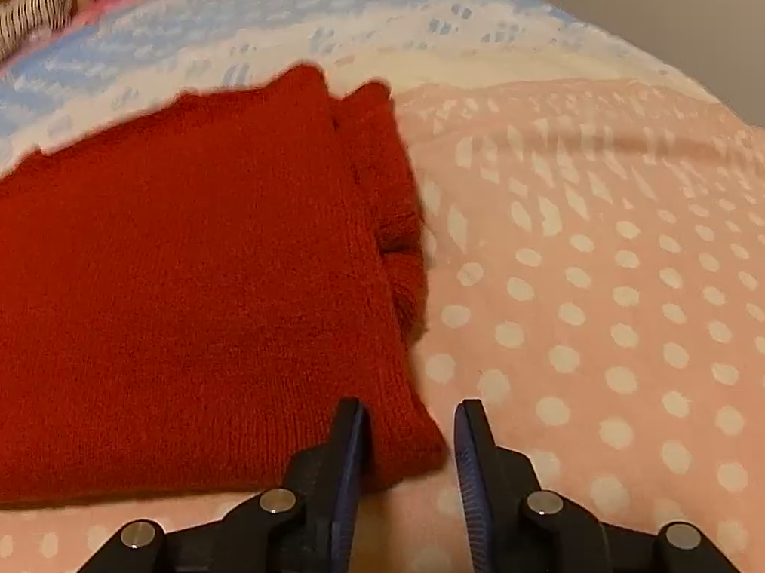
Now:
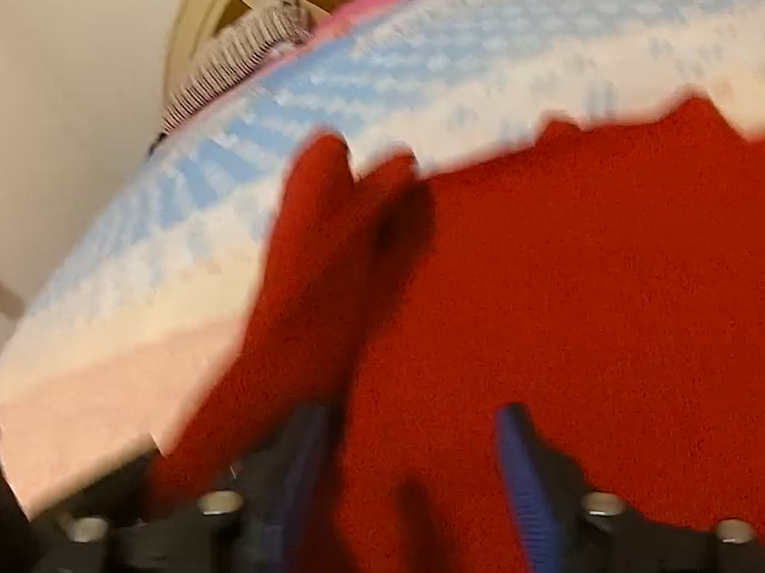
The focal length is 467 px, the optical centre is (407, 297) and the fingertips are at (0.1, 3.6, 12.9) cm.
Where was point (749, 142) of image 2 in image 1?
[338, 100]
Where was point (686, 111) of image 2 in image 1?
[293, 79]
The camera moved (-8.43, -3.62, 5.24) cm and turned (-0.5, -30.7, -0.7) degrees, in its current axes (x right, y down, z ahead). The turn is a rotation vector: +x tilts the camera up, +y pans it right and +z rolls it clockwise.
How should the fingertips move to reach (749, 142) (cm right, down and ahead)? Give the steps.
In image 1: (338, 100)
Lens distortion: too large to triangulate
Depth ≈ 18.5 cm
Right of the camera ≈ 17.8 cm
Down from the camera ≈ -8.1 cm
From the fingertips = (right, down, depth) - fingertips = (17.8, -8.1, 18.5) - (0.1, 3.6, 12.9) = (17.7, -11.7, 5.6) cm
Between the fingers? no
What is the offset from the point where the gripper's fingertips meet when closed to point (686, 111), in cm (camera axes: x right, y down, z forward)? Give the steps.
In image 1: (293, 79)
Lens distortion: too large to triangulate
Depth ≈ 21.3 cm
Right of the camera ≈ 15.7 cm
Down from the camera ≈ -10.4 cm
From the fingertips = (right, down, depth) - fingertips = (15.7, -10.4, 21.3) - (0.1, 3.6, 12.9) = (15.6, -14.0, 8.4) cm
Between the fingers? no
